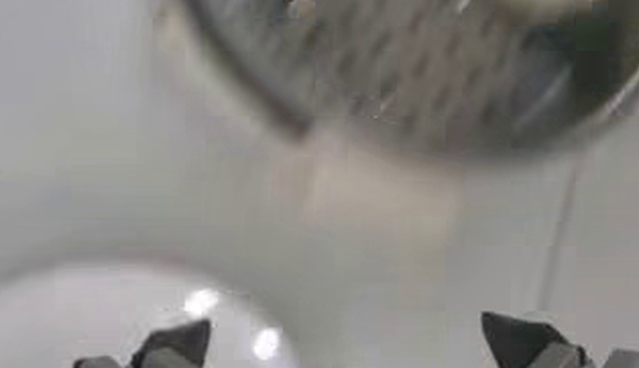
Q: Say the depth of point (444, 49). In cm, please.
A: 38.9 centimeters
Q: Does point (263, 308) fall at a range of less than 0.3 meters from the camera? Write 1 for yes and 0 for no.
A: 0
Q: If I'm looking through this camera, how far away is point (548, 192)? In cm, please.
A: 59.2 centimeters
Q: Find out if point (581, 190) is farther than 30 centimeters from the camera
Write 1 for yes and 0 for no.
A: 1
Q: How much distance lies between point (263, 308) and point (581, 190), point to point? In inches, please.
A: 11.8 inches
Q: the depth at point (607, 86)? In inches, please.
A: 14.7 inches
